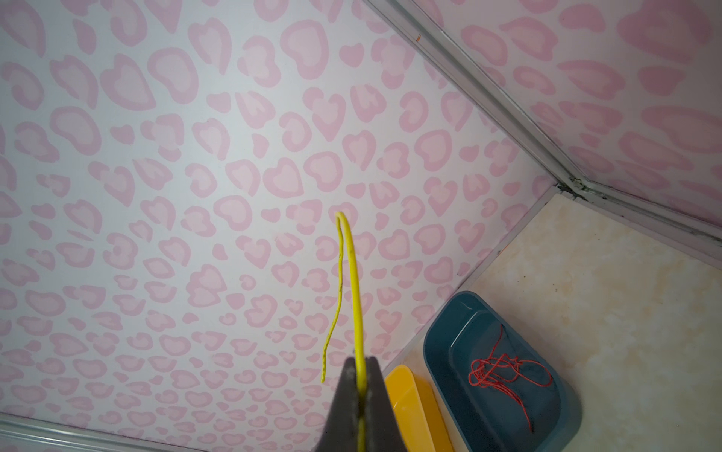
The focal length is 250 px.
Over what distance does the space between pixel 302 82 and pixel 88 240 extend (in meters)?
0.515

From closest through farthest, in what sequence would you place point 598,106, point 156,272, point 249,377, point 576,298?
point 598,106 < point 576,298 < point 156,272 < point 249,377

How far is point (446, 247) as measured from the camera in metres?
0.565

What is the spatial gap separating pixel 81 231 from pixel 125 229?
7.9 centimetres

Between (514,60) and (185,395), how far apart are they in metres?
1.008

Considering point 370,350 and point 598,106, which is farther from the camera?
point 370,350

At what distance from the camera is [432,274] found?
0.594m

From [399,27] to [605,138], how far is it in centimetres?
31.6

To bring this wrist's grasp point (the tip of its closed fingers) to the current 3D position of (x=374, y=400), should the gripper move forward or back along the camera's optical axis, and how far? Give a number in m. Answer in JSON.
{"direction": "back", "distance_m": 0.023}

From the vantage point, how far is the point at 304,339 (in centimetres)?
65.1

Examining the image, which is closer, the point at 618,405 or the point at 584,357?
the point at 618,405

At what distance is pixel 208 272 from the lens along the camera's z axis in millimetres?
550

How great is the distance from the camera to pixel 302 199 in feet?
1.617

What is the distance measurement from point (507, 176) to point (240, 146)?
1.677 ft

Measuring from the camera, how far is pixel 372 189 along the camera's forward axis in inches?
19.42

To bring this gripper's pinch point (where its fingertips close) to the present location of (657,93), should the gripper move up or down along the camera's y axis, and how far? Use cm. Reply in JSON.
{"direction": "up", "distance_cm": 16.4}

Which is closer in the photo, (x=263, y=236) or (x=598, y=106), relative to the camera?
(x=598, y=106)

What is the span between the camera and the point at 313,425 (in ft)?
2.646

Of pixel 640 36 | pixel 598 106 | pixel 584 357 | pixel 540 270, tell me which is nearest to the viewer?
pixel 640 36

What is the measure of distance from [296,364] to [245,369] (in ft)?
0.446

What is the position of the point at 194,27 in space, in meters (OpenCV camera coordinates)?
(-0.240, -0.272, 0.367)

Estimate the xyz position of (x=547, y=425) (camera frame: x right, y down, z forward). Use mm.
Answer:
(261, 256, 348)

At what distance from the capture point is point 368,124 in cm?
44.2

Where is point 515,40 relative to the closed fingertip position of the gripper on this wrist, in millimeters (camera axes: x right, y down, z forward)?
(181, -252, 196)

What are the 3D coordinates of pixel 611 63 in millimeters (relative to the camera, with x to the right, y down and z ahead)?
(232, -141, 232)

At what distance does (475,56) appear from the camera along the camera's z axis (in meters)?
0.376

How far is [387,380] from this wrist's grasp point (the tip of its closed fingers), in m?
0.549
